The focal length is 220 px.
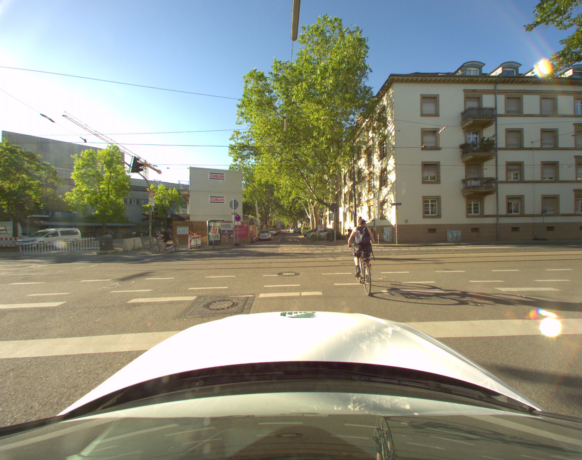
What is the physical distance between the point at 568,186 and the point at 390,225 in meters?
17.5

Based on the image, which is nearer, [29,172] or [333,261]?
[333,261]

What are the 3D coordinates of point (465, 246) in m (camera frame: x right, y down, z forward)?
(12.99, 1.34, 16.62)

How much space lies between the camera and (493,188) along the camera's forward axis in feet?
64.3

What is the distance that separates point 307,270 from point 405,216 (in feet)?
52.1

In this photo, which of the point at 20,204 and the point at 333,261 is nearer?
the point at 333,261

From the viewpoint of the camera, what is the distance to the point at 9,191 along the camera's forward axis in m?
20.3

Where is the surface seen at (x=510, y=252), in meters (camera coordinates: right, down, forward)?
(12.21, 1.30, 12.34)

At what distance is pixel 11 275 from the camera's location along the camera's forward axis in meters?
8.27

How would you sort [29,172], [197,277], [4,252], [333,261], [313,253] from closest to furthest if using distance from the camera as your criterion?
[197,277]
[333,261]
[313,253]
[4,252]
[29,172]

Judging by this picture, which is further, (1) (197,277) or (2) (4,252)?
(2) (4,252)

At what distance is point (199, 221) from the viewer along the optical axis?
79.8 feet

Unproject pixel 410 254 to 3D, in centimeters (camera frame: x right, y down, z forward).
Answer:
(645, 141, 1216)

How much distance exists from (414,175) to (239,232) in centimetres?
1900

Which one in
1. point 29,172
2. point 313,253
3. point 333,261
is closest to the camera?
point 333,261

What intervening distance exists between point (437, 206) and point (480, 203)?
171 inches

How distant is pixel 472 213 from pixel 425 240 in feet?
17.9

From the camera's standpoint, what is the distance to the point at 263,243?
2332cm

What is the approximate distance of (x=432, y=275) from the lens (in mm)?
6887

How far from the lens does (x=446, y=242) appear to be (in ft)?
63.6

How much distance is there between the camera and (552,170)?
21.1 m

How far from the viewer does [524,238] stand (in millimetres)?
20738

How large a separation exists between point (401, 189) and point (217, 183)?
2026 centimetres
